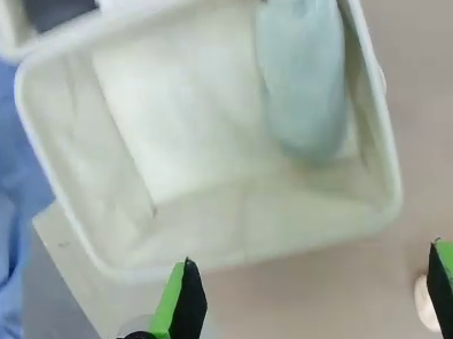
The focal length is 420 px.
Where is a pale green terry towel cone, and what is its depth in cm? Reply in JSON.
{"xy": [301, 45], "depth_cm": 26.8}
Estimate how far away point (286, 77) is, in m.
0.29
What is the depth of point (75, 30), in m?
0.28
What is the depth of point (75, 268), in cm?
163.4
